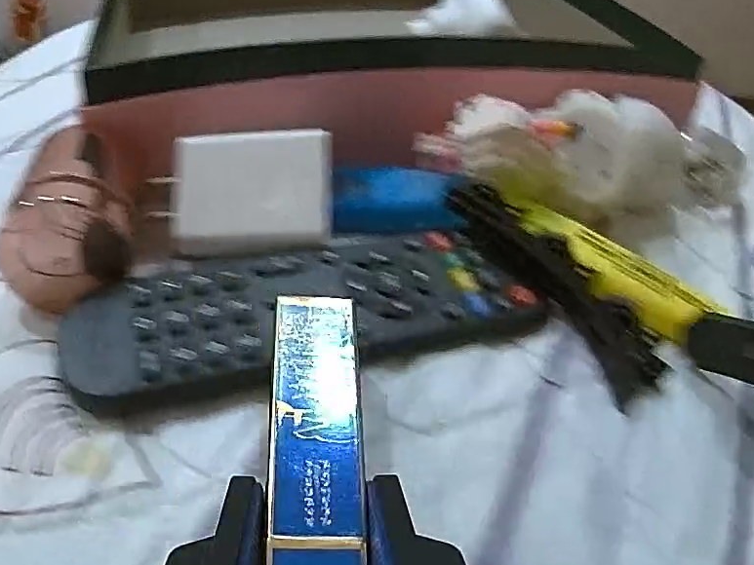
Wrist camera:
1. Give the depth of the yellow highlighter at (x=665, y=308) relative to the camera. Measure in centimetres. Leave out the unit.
17.3
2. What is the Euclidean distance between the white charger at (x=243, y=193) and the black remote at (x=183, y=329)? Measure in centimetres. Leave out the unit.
5.2
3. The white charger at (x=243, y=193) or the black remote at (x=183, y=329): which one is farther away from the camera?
white charger
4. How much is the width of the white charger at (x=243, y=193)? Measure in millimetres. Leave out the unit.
52
